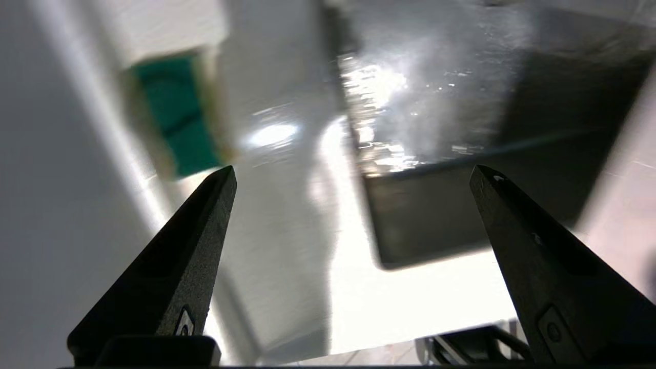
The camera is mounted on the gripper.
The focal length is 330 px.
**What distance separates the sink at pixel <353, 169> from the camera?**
30.6 cm, roughly.

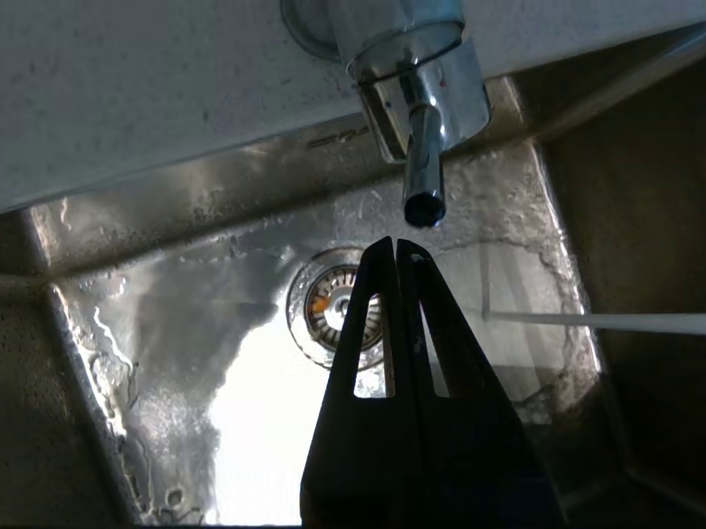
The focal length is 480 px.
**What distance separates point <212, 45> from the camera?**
20.4 cm, roughly.

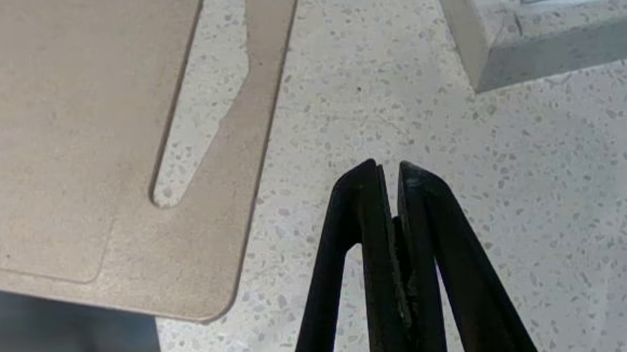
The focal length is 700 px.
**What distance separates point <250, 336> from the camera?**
30.3 cm, roughly.

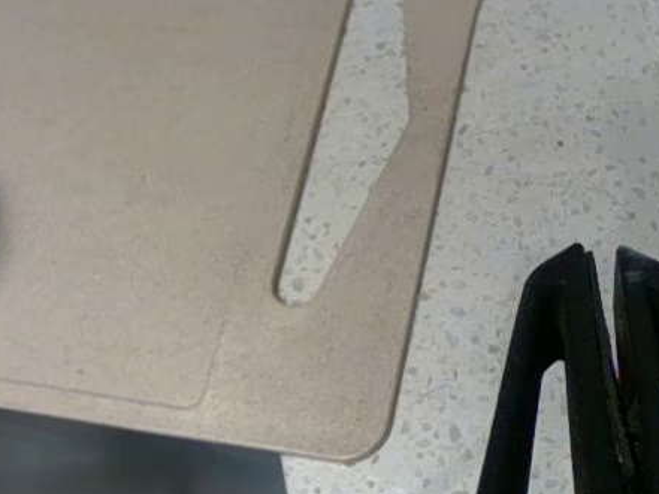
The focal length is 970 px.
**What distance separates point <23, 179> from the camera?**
37.9 cm, roughly.

